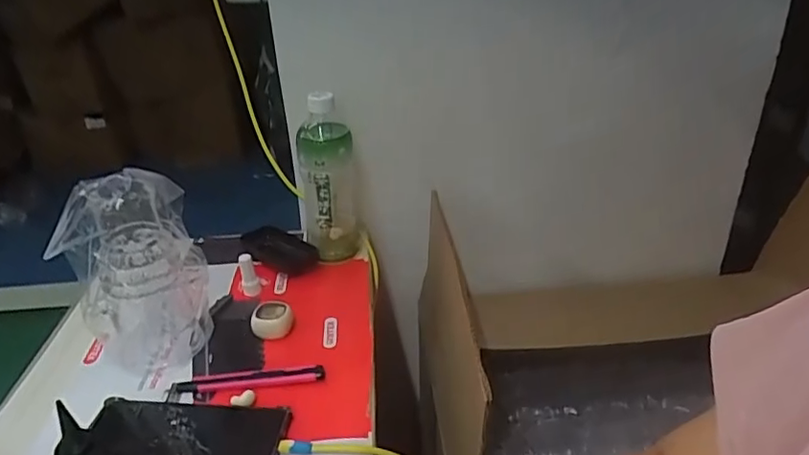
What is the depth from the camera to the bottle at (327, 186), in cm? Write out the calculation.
Edge pixels: (319, 92), (336, 261)
Real span parallel to the image plane ≈ 19.9 cm
Span in pixels = √((336 − 319)² + (261 − 92)²) = 170 px
Focal length ≈ 580 px
Depth = focal length × real span / span in pixels = 580 × 19.9 / 170 = 67.9 cm
